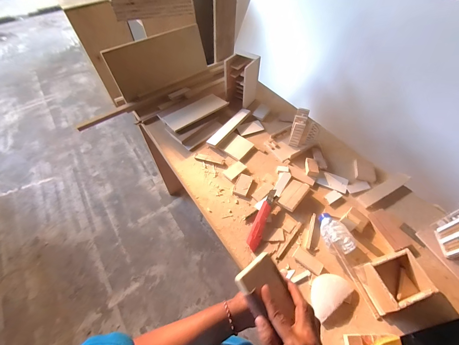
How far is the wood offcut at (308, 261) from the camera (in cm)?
53.7
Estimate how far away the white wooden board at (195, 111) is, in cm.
83.0
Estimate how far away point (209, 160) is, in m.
0.715
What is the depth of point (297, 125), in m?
0.701
